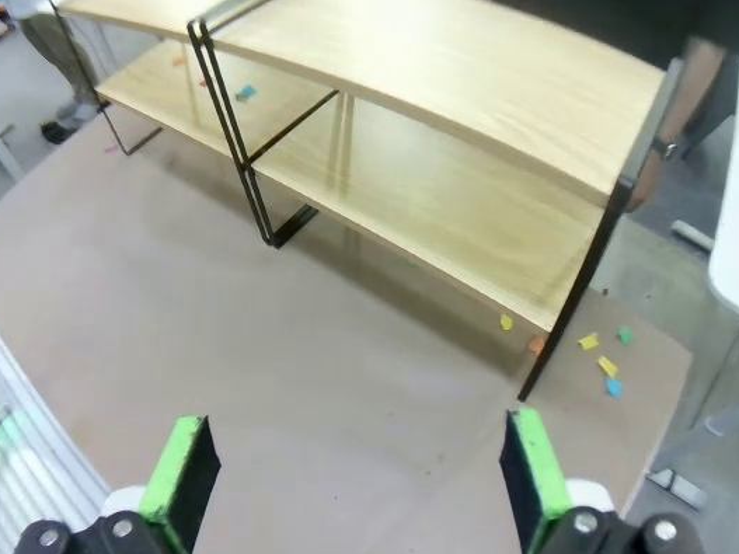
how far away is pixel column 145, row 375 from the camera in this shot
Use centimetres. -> 61.9 centimetres
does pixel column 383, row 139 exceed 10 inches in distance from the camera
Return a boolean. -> true
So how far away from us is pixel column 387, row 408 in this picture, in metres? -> 0.578 metres
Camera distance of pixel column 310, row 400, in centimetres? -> 59.0 centimetres
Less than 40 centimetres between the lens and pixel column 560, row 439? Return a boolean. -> false
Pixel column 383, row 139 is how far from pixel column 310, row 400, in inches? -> 13.0 inches
